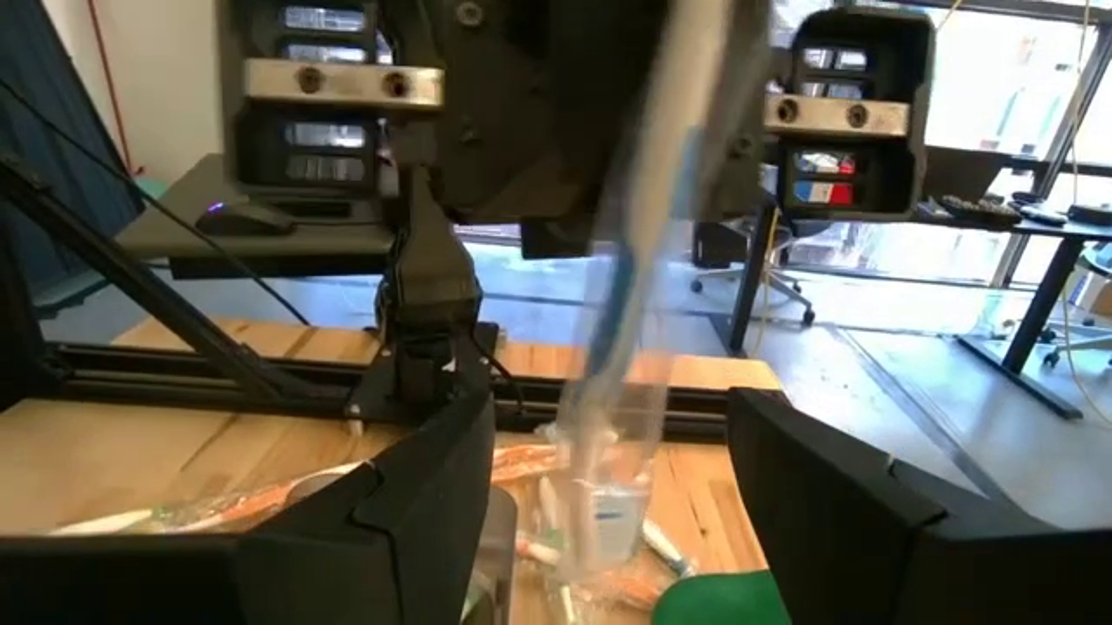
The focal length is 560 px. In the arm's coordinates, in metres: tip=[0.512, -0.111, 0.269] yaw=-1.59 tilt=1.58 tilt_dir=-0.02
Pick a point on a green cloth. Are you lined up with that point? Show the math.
Green cloth: pixel (708, 599)
Spot straight below the gripper: (622, 407)
Error right in the image: about 0.104 m
Error up in the image: about 0.177 m, ignoring height (the point only appears below the landing spot because of the viewpoint)
Image right, in the arm's axes = (cos(yaw), sin(yaw)) = (cos(-1.59), sin(-1.59)) = (-0.019, -1.000)
Image up, in the arm's axes = (-sin(yaw), cos(yaw)) = (1.000, -0.019)
Move = error right * image right + error up * image up = 0.104 * (-0.019, -1.000) + 0.177 * (1.000, -0.019) = (0.175, -0.107) m
Target = tip + move = (0.512, -0.111) + (0.175, -0.107) = (0.687, -0.218) m
Length of the move = sqrt(0.175^2 + (-0.107)^2) = 0.205 m
Lined up (within 0.02 m)? 0.205 >= 0.02, so no
